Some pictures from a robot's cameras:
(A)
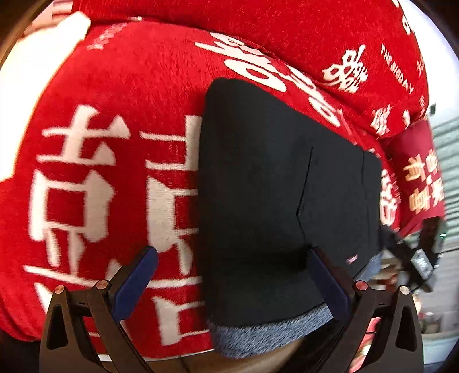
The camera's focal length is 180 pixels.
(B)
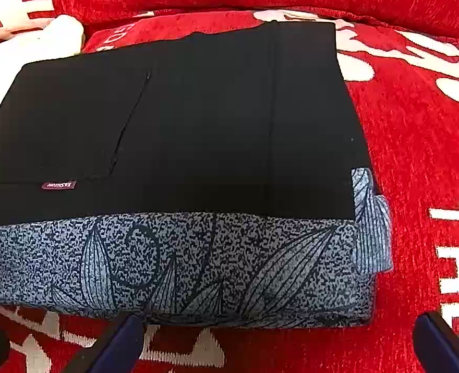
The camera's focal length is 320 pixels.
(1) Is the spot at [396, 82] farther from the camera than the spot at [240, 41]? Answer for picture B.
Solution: yes
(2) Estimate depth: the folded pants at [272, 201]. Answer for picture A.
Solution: 0.112 meters
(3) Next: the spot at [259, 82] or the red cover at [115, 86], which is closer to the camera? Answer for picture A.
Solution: the red cover at [115, 86]
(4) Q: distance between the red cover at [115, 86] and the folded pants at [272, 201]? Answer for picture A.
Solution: 0.179 meters
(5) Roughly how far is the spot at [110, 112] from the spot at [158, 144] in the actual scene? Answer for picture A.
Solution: 0.058 meters
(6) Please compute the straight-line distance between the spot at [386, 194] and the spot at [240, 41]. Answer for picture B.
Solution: 0.141 meters
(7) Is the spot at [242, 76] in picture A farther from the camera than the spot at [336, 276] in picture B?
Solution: yes
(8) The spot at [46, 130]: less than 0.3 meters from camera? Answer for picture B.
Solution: yes
